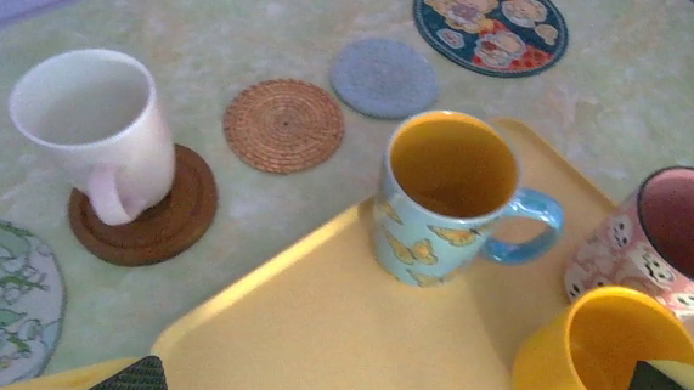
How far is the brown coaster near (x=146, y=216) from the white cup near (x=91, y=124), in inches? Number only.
3.0
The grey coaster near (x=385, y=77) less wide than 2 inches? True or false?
false
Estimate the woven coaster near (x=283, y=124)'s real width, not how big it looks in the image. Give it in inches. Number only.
4.3
